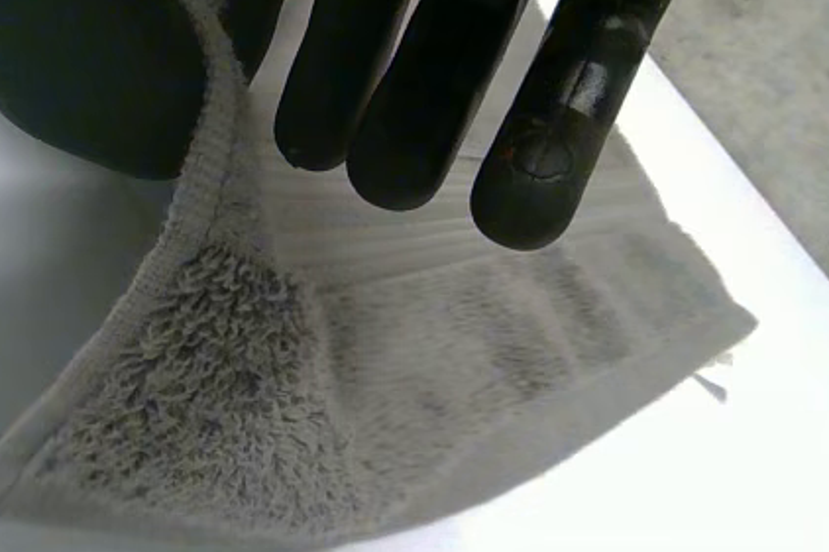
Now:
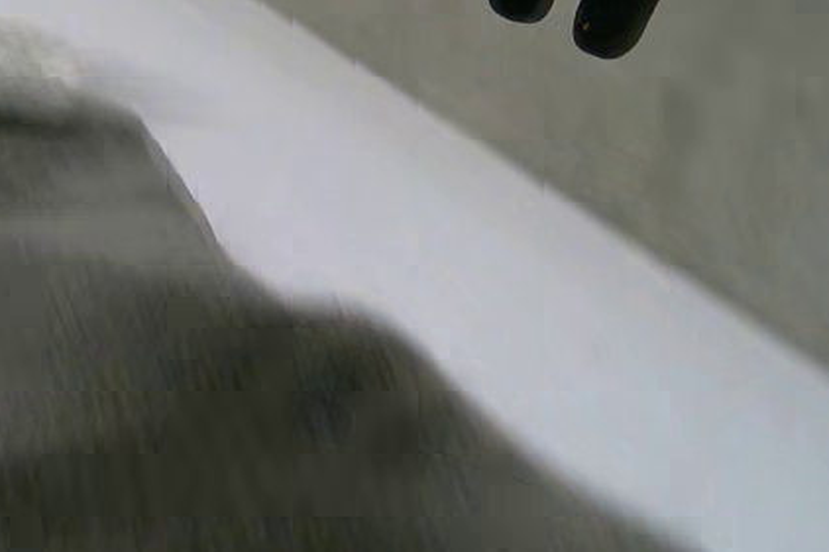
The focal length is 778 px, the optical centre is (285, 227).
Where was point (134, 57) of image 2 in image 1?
out of view
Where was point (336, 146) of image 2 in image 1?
out of view
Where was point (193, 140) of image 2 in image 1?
out of view
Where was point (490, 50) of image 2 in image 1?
out of view
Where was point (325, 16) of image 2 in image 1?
out of view
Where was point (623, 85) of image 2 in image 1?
out of view
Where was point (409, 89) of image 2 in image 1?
out of view
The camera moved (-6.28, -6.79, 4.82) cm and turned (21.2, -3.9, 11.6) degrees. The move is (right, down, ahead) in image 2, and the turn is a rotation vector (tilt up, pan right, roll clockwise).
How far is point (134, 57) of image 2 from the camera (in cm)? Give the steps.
In image 1: out of view, so can't triangulate
Depth by eye ≈ 56.7 cm
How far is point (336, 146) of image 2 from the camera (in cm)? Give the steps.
In image 1: out of view, so can't triangulate
Depth by eye ≈ 58.9 cm
